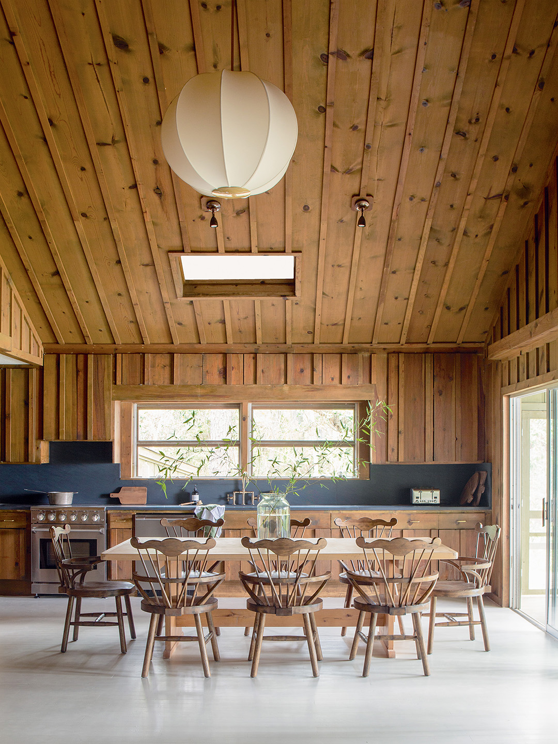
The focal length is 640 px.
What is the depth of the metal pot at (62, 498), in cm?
702.7
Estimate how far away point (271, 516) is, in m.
4.684
